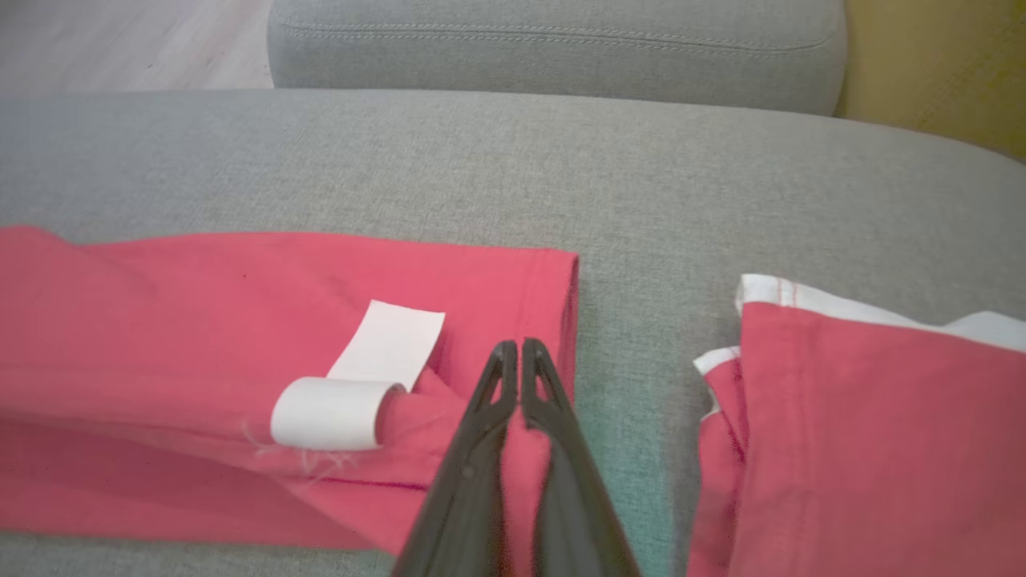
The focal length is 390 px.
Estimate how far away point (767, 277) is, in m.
0.140
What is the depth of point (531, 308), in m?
0.137
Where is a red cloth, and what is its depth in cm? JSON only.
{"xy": [165, 329], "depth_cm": 13.7}
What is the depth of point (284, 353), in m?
0.130
